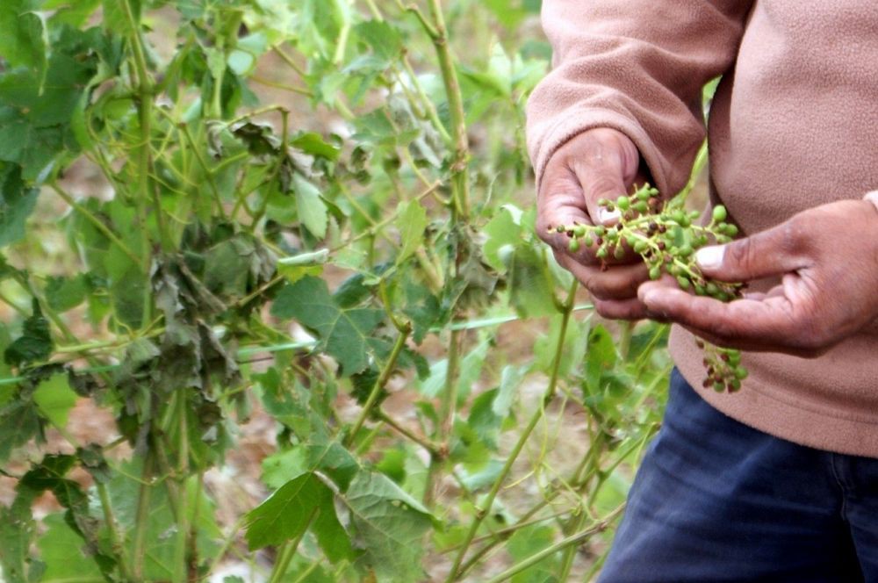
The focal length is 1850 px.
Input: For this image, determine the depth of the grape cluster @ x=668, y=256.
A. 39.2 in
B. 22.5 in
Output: A
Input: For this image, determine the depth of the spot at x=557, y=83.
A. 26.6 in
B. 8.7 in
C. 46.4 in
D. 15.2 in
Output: C
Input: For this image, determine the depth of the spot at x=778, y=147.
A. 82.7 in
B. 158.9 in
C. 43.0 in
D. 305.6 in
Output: C
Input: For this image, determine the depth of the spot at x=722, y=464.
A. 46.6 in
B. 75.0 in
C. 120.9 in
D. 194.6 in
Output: A
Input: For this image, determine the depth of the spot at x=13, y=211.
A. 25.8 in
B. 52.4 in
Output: B
